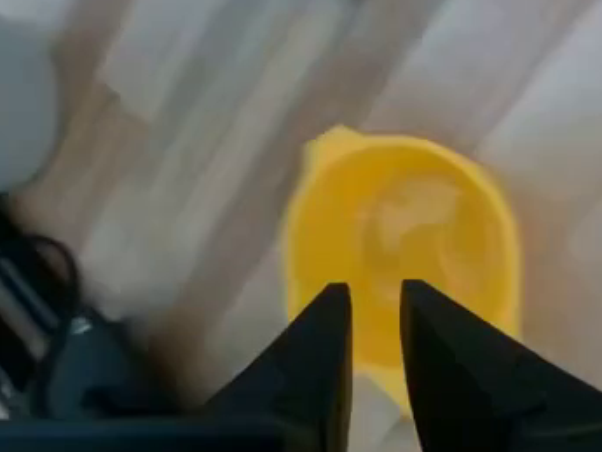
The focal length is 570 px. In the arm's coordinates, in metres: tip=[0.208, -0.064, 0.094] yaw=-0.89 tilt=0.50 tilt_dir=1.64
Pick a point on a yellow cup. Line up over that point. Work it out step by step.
Yellow cup: pixel (407, 245)
Going straight down, the gripper lands at: (472, 241)
Gap right in the image ~ -0.025 m
Gap up in the image ~ -0.003 m
Image right, in the arm's axes = (cos(yaw), sin(yaw)) = (cos(-0.89), sin(-0.89)) = (0.629, -0.777)
Image up, in the arm's axes = (-sin(yaw), cos(yaw)) = (0.777, 0.629)
Move = gap right * image right + gap up * image up = -0.025 * (0.629, -0.777) + (-0.003) * (0.777, 0.629) = (-0.018, 0.018) m
New position = tip + move = (0.208, -0.064) + (-0.018, 0.018) = (0.190, -0.046) m
Length of the move = sqrt((-0.018)**2 + 0.018**2) = 0.025 m
Already lined up (within 0.02 m)? 0.025 >= 0.02, so no
